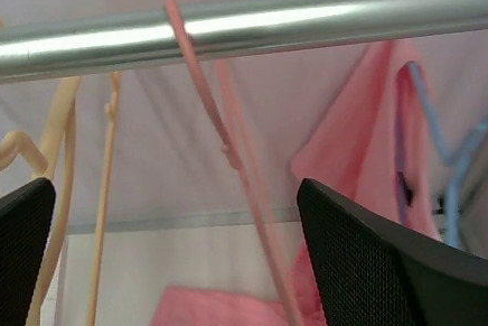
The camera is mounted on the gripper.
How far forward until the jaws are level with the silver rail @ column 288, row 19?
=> About 3.7 centimetres
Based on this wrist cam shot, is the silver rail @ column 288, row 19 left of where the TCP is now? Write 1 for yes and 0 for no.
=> 0
